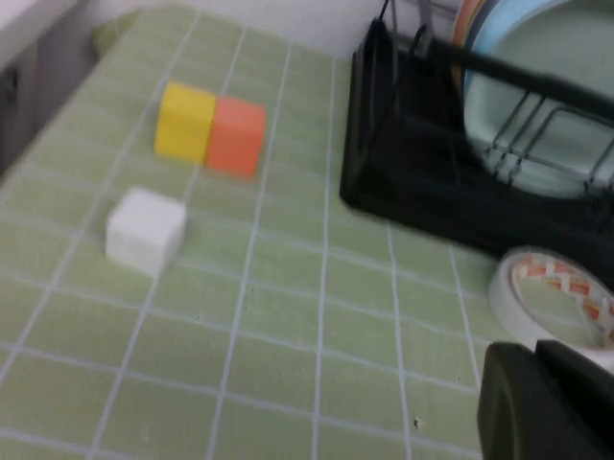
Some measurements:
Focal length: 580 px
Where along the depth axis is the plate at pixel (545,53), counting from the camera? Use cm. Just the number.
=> 47.9
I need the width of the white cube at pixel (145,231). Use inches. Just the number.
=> 1.7
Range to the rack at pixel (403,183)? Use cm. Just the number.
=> 43.5
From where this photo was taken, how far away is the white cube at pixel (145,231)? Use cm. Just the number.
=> 32.4
